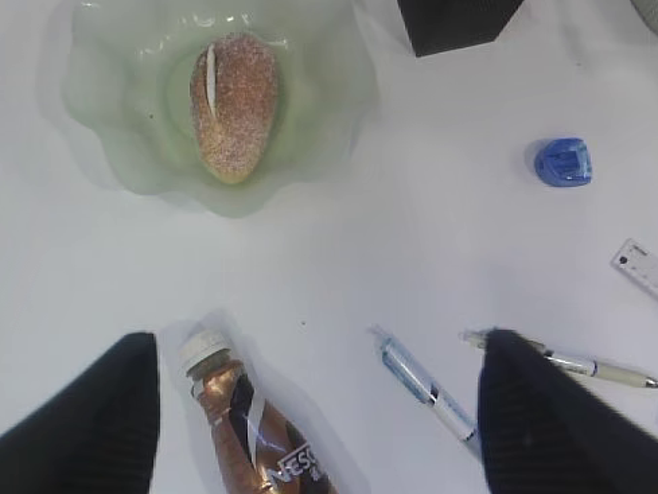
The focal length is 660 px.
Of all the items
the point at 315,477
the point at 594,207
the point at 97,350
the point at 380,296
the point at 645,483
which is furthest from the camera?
the point at 594,207

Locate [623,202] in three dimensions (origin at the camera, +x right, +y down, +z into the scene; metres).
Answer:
(0.233, -0.036, 0.534)

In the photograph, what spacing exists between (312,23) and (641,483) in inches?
18.57

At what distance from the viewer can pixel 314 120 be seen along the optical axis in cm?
50.6

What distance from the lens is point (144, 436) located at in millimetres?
109

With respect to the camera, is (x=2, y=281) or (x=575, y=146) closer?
(x=2, y=281)

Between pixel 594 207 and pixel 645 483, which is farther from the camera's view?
pixel 594 207

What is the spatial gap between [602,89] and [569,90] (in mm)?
28

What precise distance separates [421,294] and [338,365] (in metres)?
0.082

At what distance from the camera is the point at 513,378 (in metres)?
0.105

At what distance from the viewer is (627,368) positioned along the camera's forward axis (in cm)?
50.4

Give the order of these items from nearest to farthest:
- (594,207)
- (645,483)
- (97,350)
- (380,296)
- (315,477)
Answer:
(645,483) < (315,477) < (97,350) < (380,296) < (594,207)

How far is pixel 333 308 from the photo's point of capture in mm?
485

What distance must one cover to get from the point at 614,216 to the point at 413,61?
201mm

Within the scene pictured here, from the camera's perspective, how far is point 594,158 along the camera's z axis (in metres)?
0.540

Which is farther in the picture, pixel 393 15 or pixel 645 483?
pixel 393 15

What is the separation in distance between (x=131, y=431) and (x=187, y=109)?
42.9cm

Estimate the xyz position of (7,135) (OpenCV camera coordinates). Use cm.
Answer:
(-23.9, -8.3, 48.3)

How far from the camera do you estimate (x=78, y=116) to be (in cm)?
44.0

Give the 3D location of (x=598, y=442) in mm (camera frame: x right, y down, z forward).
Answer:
(33, 24, 85)

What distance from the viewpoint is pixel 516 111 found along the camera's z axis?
1.774 feet

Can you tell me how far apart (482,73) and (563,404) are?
1.606 feet

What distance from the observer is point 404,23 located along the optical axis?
0.547 m
